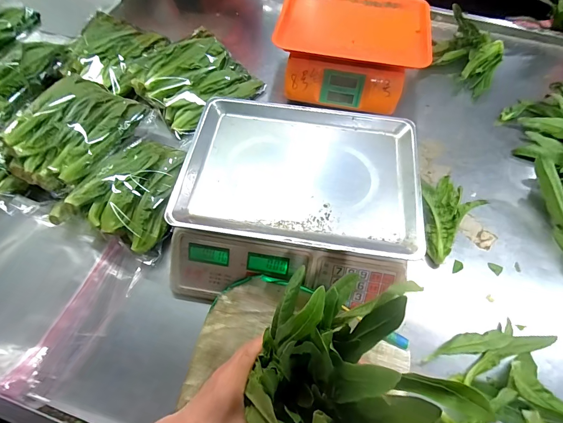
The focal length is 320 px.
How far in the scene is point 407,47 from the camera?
60.8 centimetres

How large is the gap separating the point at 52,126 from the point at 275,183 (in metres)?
0.379

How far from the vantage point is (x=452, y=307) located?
1.610 feet

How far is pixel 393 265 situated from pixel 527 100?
577mm

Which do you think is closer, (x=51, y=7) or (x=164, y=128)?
(x=164, y=128)

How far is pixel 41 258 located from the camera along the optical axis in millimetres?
518

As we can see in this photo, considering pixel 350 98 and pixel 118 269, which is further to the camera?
pixel 350 98

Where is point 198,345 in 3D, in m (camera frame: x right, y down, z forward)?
(-0.111, 0.179, 0.429)

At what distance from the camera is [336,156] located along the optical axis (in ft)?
1.626

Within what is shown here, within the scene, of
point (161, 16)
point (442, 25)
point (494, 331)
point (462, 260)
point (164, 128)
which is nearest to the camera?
point (494, 331)

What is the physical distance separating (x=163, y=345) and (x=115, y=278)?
0.134 m

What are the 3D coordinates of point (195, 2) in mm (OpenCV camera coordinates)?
(-280, -678, 1041)

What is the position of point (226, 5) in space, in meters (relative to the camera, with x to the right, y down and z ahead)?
(-0.161, -0.608, 0.946)

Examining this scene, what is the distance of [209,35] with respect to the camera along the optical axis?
0.707 meters

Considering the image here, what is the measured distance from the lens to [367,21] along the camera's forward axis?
0.645m

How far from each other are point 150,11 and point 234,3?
286 mm

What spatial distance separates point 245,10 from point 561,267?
38.69 inches

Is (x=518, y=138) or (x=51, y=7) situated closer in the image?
(x=518, y=138)

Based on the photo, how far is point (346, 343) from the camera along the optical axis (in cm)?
29.1

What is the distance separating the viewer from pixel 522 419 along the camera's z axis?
41.5cm

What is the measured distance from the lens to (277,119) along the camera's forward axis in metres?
0.531

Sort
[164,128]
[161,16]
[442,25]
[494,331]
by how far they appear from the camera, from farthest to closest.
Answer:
[161,16] > [442,25] > [164,128] > [494,331]

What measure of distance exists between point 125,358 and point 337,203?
0.360 meters
